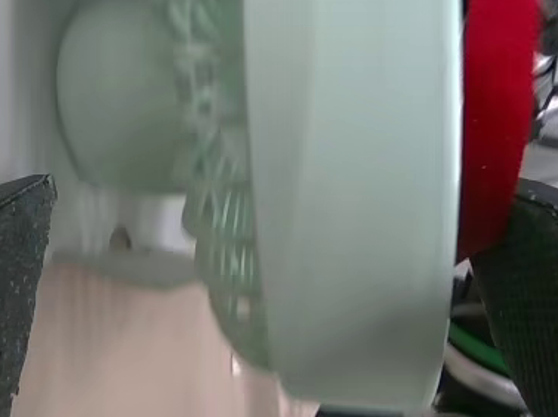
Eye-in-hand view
Distance of the point at (253, 59) from the lens?
a. 64 mm b. 187 mm c. 110 mm d. 320 mm
a

Checking: how far is the point at (492, 104) from the point at (381, 166) in millimeters? No need to be exact.
22 mm

The point at (381, 166) — depth?
a. 217 mm b. 36 mm c. 66 mm d. 119 mm
c

Estimate the distance between the camera and the point at (267, 96).
a. 65 mm b. 130 mm
a

Along the viewing direction, how far away is the point at (299, 144)?
a. 40 mm b. 65 mm c. 24 mm d. 15 mm
b

Need depth of the point at (253, 206) from the camera.
a. 69 mm b. 144 mm
a

